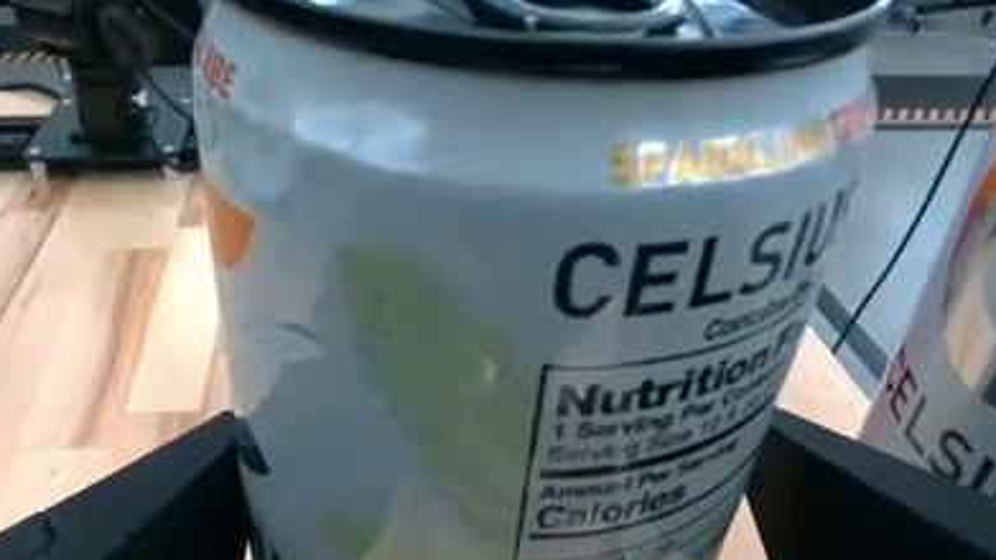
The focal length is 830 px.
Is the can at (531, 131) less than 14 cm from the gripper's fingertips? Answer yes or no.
yes
